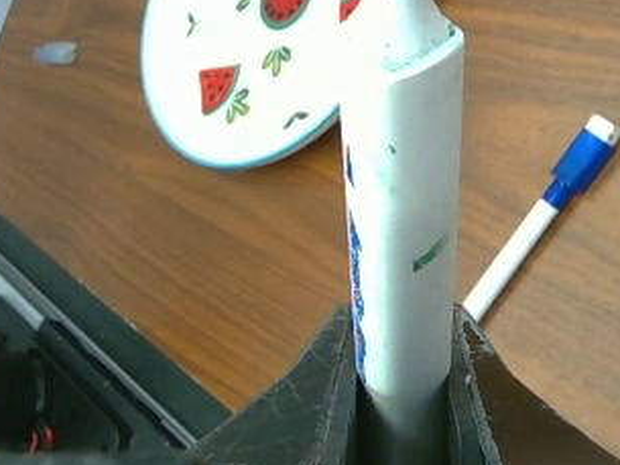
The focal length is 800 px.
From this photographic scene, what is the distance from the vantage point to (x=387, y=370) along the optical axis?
10.1 centimetres

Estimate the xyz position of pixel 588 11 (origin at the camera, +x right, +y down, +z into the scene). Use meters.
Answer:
(0.118, -0.095, 0.327)

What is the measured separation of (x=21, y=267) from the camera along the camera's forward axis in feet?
1.986

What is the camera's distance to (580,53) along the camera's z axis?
12.87 inches

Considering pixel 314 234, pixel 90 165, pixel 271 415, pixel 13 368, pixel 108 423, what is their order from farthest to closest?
1. pixel 90 165
2. pixel 13 368
3. pixel 108 423
4. pixel 314 234
5. pixel 271 415

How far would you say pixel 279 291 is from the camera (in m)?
0.422

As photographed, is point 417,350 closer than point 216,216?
Yes

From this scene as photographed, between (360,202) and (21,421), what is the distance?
18.45 inches

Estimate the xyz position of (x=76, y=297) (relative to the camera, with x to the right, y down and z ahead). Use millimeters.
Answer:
(-152, 43, 550)

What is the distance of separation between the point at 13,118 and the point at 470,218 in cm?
43.9

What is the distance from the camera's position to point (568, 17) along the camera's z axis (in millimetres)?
334

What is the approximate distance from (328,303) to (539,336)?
0.381 feet

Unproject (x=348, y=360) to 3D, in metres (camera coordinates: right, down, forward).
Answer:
(0.006, 0.018, 0.113)

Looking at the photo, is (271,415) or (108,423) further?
(108,423)

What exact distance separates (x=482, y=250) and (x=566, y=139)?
0.196 ft

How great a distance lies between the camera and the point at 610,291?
0.980 feet

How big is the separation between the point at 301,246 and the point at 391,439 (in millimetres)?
310

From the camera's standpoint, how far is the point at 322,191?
1.357ft

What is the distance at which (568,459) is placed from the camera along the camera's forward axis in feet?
0.248

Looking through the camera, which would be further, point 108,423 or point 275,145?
point 108,423

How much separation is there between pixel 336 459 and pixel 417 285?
2.3 cm

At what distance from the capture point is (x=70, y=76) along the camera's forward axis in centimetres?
60.8

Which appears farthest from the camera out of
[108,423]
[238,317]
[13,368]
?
[13,368]
